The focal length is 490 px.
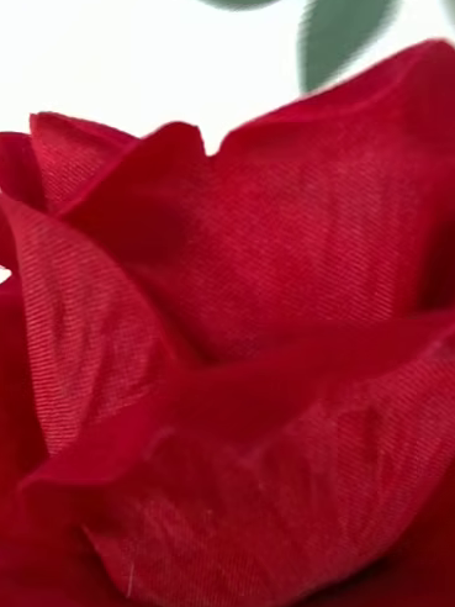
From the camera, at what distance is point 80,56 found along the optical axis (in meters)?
0.226

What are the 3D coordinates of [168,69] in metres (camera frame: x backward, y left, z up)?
(-0.220, 0.026, 0.104)

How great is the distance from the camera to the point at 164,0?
0.219 metres

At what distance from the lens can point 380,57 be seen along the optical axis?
0.667ft

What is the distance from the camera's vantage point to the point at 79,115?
0.227 meters

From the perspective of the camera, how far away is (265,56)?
0.698 feet

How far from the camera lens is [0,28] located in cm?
23.2

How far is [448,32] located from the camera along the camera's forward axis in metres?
0.200

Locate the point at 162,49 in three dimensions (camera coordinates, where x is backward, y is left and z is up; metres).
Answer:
(-0.220, 0.029, 0.113)

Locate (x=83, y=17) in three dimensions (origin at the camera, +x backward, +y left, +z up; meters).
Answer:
(-0.225, 0.066, 0.131)

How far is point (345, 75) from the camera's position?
20.4 cm

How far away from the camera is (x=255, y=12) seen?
0.212 metres
